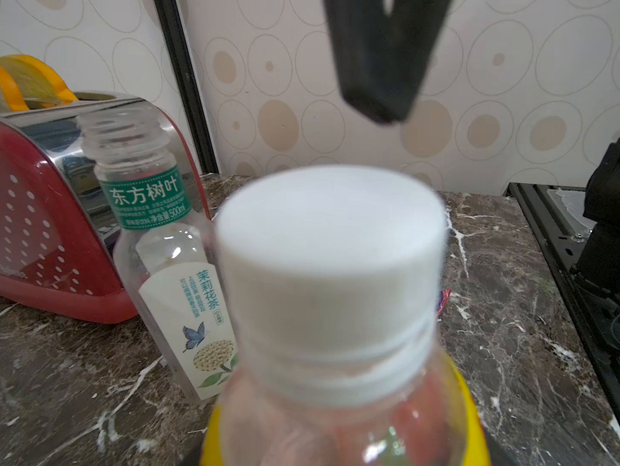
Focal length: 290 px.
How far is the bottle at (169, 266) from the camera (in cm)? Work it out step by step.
Actual span: about 19.8 cm
Opposite edges: (125, 106), (206, 399)
Span in pixels = sqrt((206 - 125)^2 + (399 - 106)^2) = 304 px
Depth = focal length * actual span / span in pixels = 290 * 19.8 / 304 = 18.9 cm
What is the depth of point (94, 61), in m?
0.50
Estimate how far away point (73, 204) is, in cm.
25.1
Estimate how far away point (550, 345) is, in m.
0.28
